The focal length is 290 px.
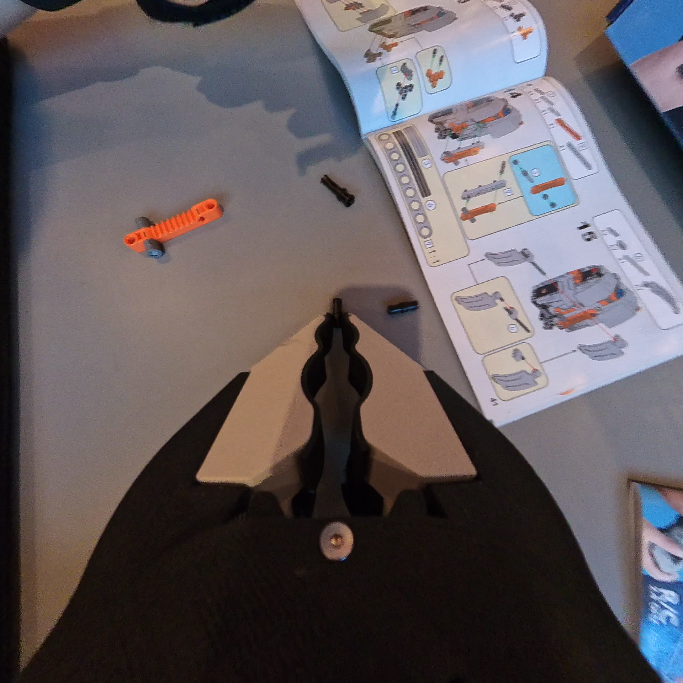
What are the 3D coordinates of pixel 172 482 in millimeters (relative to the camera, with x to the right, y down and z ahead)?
(-37, 31, 63)

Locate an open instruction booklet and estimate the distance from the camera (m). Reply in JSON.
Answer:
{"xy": [499, 221], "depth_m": 0.162}

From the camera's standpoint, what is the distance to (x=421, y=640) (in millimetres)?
40

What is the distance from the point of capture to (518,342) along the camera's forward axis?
0.492 feet

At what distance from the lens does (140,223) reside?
0.164m

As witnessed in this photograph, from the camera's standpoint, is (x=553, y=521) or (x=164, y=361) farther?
(x=164, y=361)

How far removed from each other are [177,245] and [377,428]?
16.2cm

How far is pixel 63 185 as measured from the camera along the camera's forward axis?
0.179m

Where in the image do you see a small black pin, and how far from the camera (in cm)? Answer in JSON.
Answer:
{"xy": [337, 305], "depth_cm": 15.4}

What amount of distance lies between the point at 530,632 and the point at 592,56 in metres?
0.305

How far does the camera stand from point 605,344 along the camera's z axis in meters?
0.148

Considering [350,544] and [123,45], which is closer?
[350,544]

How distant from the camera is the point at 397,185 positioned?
0.162 metres

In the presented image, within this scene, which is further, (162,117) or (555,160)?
(162,117)

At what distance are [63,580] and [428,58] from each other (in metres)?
0.335

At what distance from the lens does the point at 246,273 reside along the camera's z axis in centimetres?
16.4

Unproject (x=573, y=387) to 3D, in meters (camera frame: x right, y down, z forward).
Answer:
(0.117, 0.023, 0.145)

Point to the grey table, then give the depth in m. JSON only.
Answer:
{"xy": [111, 351], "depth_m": 0.156}

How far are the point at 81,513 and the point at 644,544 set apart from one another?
0.259 m

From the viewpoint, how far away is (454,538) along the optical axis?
50 mm

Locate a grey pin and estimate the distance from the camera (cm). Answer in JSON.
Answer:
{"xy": [154, 248], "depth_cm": 16.1}
